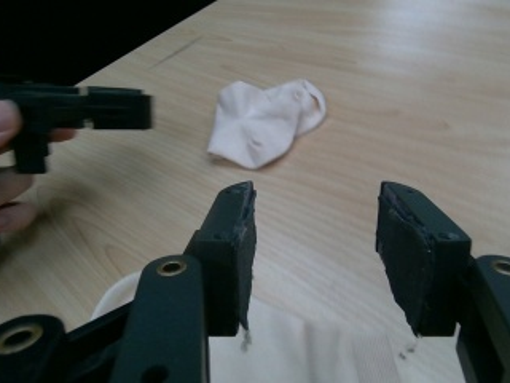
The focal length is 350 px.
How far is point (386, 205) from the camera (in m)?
0.09
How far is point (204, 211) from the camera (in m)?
0.26
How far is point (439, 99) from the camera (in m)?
0.29
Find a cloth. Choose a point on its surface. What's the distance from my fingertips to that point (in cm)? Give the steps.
Where the fingertips would meet: pixel (316, 218), depth ≈ 11.2 cm
Cloth: pixel (263, 117), depth ≈ 30.2 cm
Forward = object depth - fingertip depth = 30.2 - 11.2 = 19.0 cm
Right of the fingertips ≈ -3.1 cm
Down from the fingertips ≈ -7.4 cm
Distance = √(forward² + right² + down²) = √(19.0² + (-3.1)² + (-7.4)²) = 20.6 cm
